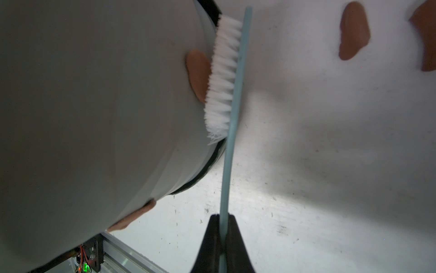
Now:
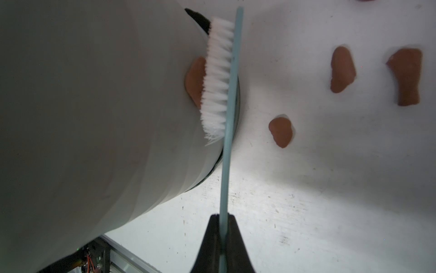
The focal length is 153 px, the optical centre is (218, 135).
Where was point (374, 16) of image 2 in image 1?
out of view
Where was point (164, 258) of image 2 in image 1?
[156, 248]
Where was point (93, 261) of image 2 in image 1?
[86, 251]
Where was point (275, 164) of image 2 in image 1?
[273, 147]
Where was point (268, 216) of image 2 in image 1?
[264, 204]
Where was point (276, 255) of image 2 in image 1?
[273, 245]
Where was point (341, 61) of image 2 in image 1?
[353, 20]
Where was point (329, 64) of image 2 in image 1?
[338, 26]
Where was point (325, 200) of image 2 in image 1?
[329, 186]
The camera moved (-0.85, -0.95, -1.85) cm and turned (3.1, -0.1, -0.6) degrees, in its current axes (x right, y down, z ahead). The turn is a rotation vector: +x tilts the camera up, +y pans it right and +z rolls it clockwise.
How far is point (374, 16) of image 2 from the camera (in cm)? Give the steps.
Match in image 1: out of view, so can't triangulate
Depth by eye ~ 12.1 cm
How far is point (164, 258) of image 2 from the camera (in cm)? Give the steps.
Match in image 1: (156, 248)
Lens distortion: small, but non-square pixels can throw off triangulation
Depth by eye ~ 23.1 cm
